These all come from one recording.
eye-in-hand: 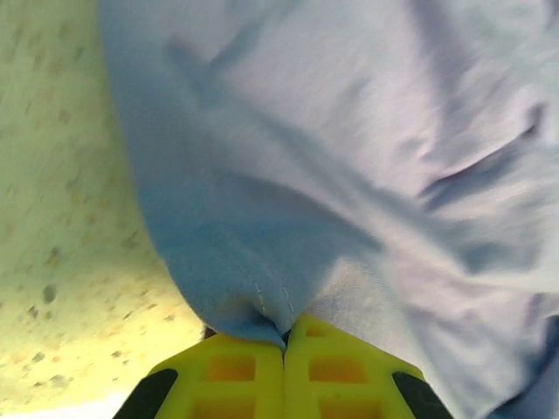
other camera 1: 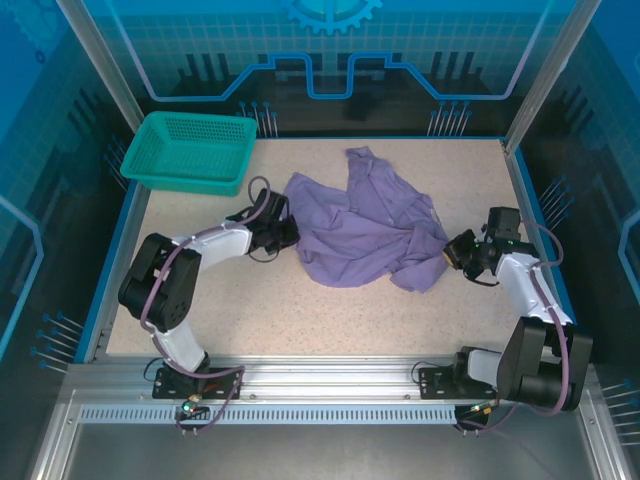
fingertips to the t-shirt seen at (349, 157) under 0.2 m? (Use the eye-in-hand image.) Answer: Yes
